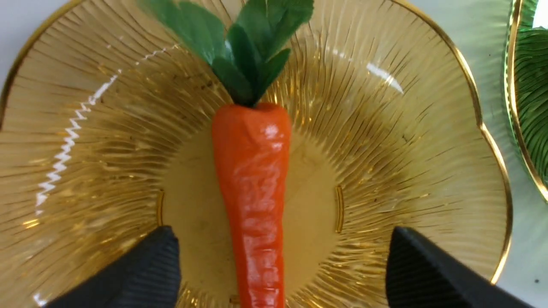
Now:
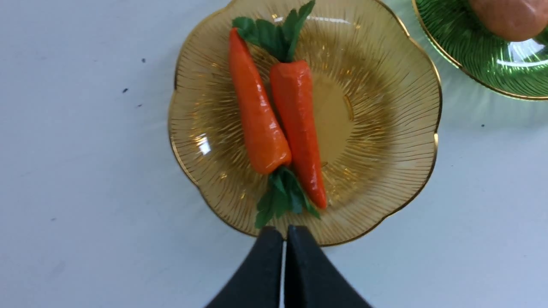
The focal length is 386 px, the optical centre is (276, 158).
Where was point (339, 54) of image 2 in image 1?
[345, 112]
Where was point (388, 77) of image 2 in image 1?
[418, 171]
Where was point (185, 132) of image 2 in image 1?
[11, 203]
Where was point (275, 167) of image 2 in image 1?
out of view
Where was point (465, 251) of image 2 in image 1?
out of view
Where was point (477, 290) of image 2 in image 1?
out of view
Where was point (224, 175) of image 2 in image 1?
hidden
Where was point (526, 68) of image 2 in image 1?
out of view
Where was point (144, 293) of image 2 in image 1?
out of view
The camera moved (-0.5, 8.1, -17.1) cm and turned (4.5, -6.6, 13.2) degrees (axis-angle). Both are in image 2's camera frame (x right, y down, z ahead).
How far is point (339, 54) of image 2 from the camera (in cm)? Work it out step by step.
Same point in image 1: (345, 112)
Lens distortion: small
Corrected for the turn = (345, 112) rotated by (-4.5, 6.6, -13.2) degrees = (382, 122)
Parallax in y = 122 − 54 = 68 px
Pixels from centre = 122 − 158 = -36 px
Depth = (focal length × move down − pixels from centre × move ahead) / parallax = (386 × 8.1 − (-36) × (-17.1)) / 68 = (3126.6 − 615.6) / 68 = 2511 / 68 = 36.9 cm
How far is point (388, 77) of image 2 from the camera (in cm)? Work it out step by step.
Same point in image 1: (418, 171)
Lens distortion: small
Corrected for the turn = (418, 171) rotated by (-4.5, 6.6, -13.2) degrees = (474, 163)
Parallax in x = 474 − 388 = 86 px
Pixels from centre = 474 − 276 = 198 px
Depth = (focal length × move right − pixels from centre × move ahead) / parallax = (386 × (-0.5) − 198 × (-17.1)) / 86 = (-193 − (-3385.8)) / 86 = 3192.8 / 86 = 37.1 cm
